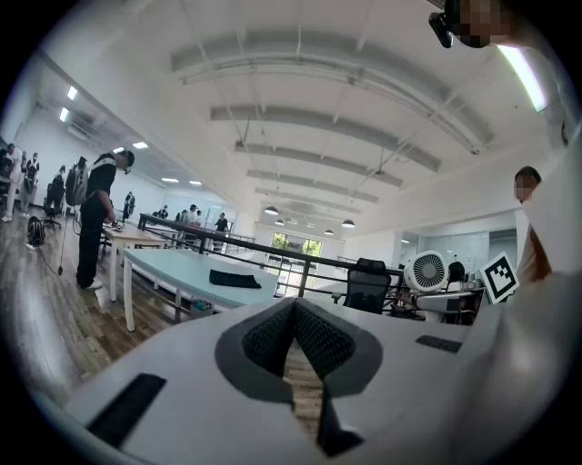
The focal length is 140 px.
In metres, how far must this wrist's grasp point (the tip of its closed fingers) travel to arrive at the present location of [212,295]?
0.75

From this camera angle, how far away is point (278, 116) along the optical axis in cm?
243.1

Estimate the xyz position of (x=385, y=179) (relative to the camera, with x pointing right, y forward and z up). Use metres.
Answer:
(3.029, 3.898, 1.689)

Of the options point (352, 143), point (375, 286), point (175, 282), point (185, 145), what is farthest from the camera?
point (352, 143)

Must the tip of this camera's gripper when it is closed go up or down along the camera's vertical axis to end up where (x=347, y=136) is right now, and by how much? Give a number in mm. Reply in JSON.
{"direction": "up", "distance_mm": 2050}

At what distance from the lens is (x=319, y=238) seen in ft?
19.50

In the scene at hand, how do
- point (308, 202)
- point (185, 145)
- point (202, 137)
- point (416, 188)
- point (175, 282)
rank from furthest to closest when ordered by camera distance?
point (308, 202)
point (416, 188)
point (202, 137)
point (185, 145)
point (175, 282)

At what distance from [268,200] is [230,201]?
1721 mm

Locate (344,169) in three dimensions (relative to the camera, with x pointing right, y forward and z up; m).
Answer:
(1.577, 3.909, 1.892)

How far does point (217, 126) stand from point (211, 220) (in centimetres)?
332.8

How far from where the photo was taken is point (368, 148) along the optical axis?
2.96 m

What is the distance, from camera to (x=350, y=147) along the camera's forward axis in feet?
10.37

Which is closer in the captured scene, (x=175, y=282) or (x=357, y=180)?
(x=175, y=282)

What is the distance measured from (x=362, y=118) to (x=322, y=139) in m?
1.18

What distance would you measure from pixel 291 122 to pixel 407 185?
432.7 cm

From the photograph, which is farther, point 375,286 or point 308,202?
point 308,202

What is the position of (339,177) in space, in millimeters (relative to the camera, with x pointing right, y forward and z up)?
(1704, 4721, 1943)

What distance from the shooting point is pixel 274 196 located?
596.0 cm

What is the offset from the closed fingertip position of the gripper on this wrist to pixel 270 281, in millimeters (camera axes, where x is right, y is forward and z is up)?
(-200, 1017, -388)

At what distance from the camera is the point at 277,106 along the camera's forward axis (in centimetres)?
227.1

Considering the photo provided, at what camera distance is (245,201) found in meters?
5.79

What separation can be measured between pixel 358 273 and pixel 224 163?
179.34 inches

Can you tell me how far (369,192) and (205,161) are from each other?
573.4 cm

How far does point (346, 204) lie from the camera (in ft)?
19.52

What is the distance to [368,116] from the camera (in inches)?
80.37

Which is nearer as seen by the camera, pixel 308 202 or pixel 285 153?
pixel 285 153

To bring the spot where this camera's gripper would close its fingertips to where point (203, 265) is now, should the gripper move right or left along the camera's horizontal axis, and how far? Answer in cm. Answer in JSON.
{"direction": "left", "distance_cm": 77.9}
